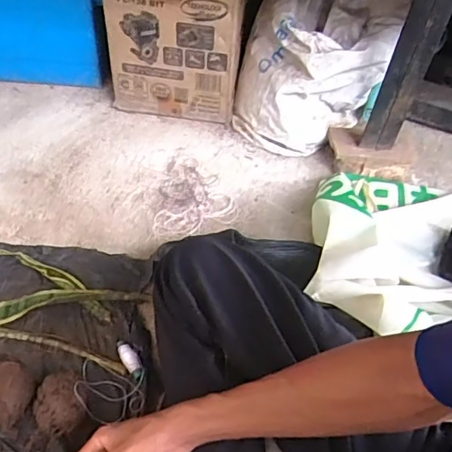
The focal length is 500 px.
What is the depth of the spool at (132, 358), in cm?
65.6
